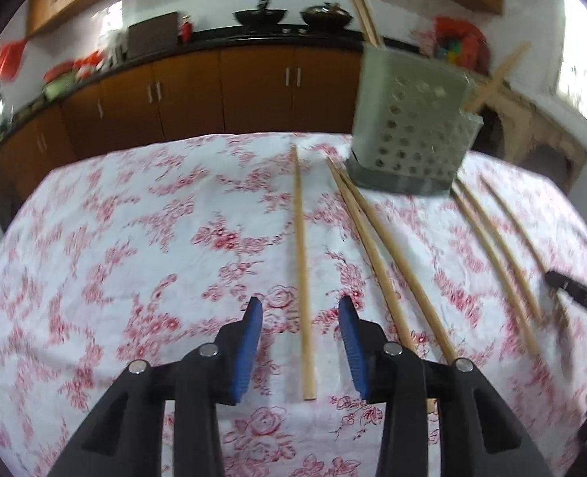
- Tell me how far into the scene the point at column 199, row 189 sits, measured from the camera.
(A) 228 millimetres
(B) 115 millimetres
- A
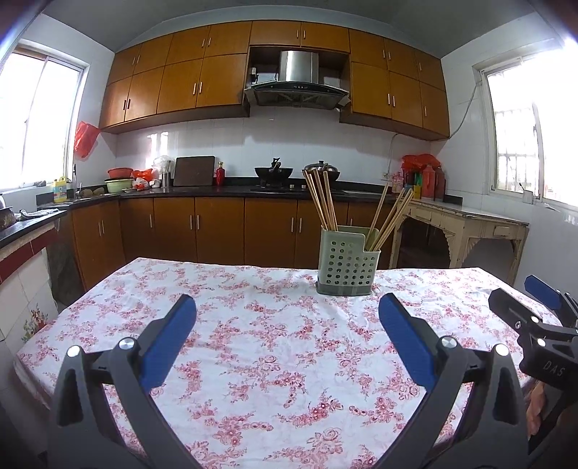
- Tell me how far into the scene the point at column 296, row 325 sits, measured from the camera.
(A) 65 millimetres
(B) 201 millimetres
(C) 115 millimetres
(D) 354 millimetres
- D
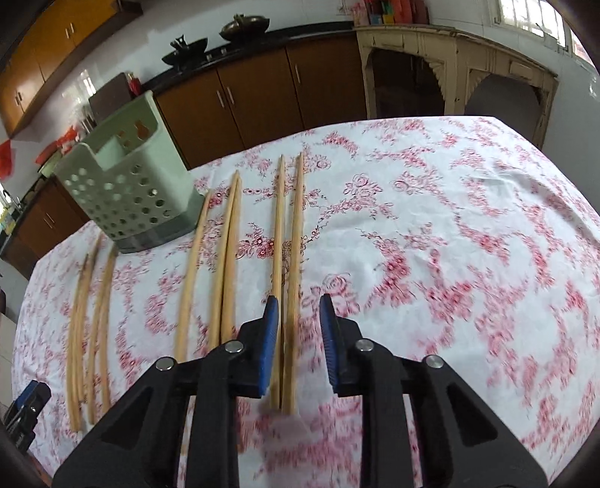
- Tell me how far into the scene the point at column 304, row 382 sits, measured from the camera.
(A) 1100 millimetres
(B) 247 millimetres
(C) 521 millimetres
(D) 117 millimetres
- D
